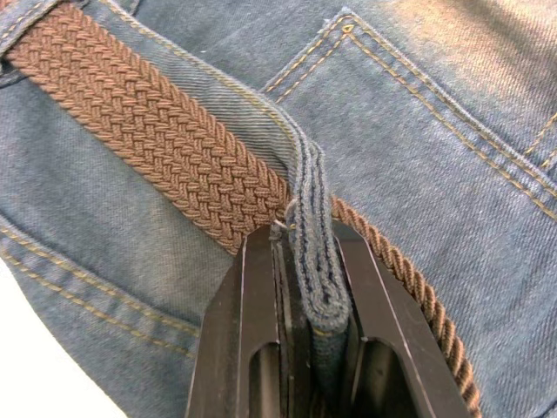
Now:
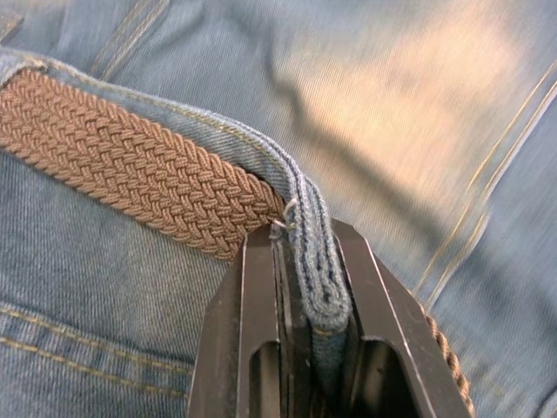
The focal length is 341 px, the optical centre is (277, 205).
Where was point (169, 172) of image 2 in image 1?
moved
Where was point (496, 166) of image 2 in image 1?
out of view
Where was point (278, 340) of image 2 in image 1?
on the gripper
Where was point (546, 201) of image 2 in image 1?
out of view
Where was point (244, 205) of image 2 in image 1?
moved
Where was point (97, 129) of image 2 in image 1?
moved
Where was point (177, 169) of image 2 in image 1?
moved
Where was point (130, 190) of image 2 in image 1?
moved
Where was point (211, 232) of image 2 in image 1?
moved
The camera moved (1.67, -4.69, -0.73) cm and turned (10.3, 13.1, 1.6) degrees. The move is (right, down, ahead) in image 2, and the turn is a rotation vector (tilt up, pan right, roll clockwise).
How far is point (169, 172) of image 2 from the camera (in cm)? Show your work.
Same point in image 1: it moved, so can't triangulate
Estimated depth ≈ 10.1 cm
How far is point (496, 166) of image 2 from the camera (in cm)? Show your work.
Same point in image 1: out of view, so can't triangulate
Estimated depth ≈ 16.4 cm
